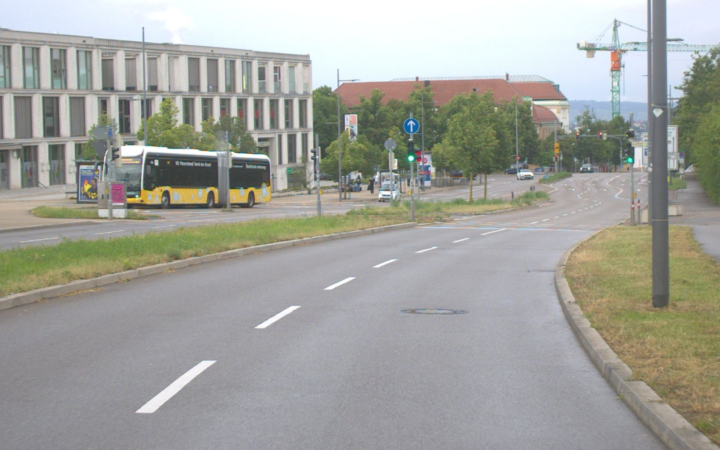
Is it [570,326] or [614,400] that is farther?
[570,326]

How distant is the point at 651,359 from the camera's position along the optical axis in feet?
42.7

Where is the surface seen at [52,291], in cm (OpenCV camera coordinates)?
(-399, 86, 1994)

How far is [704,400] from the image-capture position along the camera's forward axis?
34.5 ft

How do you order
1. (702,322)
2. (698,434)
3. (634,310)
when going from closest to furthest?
(698,434), (702,322), (634,310)

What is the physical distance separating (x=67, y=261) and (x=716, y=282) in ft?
34.4

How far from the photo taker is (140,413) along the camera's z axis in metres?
10.4

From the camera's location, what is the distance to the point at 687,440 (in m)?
8.82

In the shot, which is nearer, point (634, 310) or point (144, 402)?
point (144, 402)

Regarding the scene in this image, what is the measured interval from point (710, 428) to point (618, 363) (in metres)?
3.48

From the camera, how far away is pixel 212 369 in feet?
42.0

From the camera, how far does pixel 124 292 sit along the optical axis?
21.4m

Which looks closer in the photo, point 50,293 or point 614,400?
point 614,400

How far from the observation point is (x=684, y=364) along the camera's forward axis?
12517 mm

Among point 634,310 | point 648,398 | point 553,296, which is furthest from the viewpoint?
point 553,296

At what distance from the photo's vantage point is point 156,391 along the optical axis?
11421mm

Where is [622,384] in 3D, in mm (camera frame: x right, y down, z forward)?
(2022, 1226, 11871)

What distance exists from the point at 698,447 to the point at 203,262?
65.0 feet

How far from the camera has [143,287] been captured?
2271 cm

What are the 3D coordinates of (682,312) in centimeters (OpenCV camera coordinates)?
(359, 97, 1711)

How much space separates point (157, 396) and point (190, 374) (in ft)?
3.97

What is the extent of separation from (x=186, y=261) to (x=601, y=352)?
14.3 metres

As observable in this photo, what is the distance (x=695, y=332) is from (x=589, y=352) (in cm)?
110
